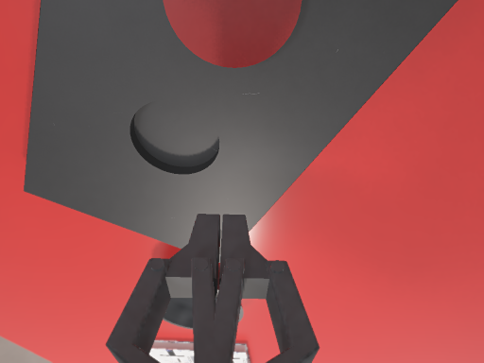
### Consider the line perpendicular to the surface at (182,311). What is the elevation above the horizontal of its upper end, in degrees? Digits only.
34

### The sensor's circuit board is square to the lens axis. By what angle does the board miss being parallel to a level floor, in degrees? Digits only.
42

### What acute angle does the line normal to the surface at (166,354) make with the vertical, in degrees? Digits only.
0

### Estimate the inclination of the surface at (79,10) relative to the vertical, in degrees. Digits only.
90

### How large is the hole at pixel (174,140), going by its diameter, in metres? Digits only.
0.05

